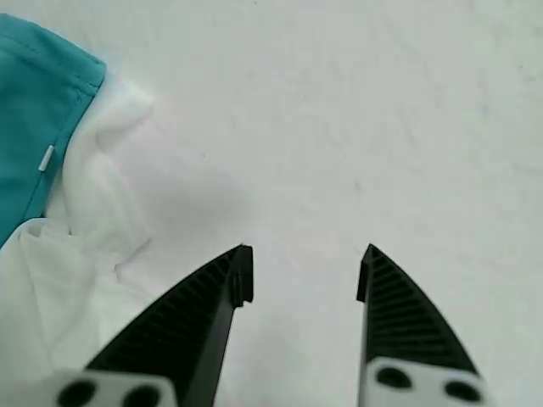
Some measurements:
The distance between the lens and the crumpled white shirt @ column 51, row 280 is 204 millimeters.
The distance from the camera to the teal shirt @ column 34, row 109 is 185 millimeters.
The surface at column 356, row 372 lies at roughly 211 millimeters from the camera.
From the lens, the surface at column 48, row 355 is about 213 millimeters away.
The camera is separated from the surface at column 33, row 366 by 212 millimeters.
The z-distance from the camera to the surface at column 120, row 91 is 197 millimeters.
